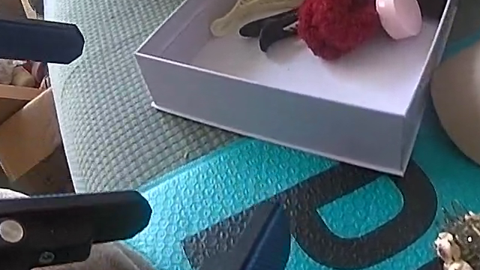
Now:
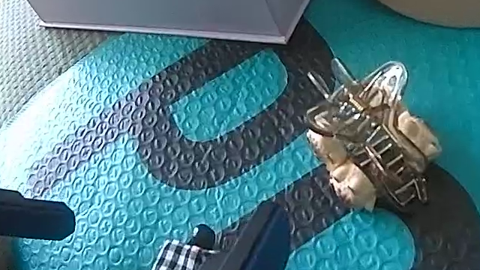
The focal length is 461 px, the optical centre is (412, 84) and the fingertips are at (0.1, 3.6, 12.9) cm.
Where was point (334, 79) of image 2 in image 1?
[436, 204]
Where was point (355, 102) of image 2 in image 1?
[475, 229]
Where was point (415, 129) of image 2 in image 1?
out of view
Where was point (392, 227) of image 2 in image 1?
out of view
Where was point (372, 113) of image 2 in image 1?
out of view
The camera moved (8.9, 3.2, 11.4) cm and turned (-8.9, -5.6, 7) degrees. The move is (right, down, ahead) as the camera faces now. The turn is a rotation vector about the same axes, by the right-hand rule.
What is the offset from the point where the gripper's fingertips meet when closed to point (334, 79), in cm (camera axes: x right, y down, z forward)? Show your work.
Match in image 1: (436, 204)
Lens distortion: small
With the camera's turn undone = (436, 204) rotated by (8.9, 5.6, -7) degrees = (490, 125)
Parallax in x = 490 - 334 = 156 px
Pixels from centre = 490 - 412 = 78 px
Depth = (focal length * move right - pixels from centre * move ahead) / parallax = (461 * 8.9 - 78 * 11.4) / 156 = (4102.9 - 889.2) / 156 = 3213.7 / 156 = 20.6 cm
Right of the camera = (x - centre x) * depth / focal length = (334 - 412) * 20.6 / 461 = -3.5 cm
Down from the camera = (y - centre y) * depth / focal length = (79 - 84) * 20.6 / 461 = -0.2 cm
Offset = (right, down, depth) - fingertips = (-3.5, -0.2, 20.6) - (0.1, 3.6, 12.9) = (-3.6, -3.8, 7.7) cm
Between the fingers? no
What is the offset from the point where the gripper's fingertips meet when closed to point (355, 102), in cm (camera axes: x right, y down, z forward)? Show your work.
Match in image 1: (475, 229)
Lens distortion: small
With the camera's turn undone = (475, 229) rotated by (8.9, 5.6, -7) degrees = (531, 144)
Parallax in x = 531 - 355 = 176 px
Pixels from centre = 531 - 412 = 119 px
Depth = (focal length * move right - pixels from centre * move ahead) / parallax = (461 * 8.9 - 119 * 11.4) / 176 = (4102.9 - 1356.6) / 176 = 2746.3 / 176 = 15.6 cm
Right of the camera = (x - centre x) * depth / focal length = (355 - 412) * 15.6 / 461 = -1.9 cm
Down from the camera = (y - centre y) * depth / focal length = (102 - 84) * 15.6 / 461 = 0.6 cm
Offset = (right, down, depth) - fingertips = (-1.9, 0.6, 15.6) - (0.1, 3.6, 12.9) = (-2.0, -3.0, 2.7) cm
Between the fingers? no
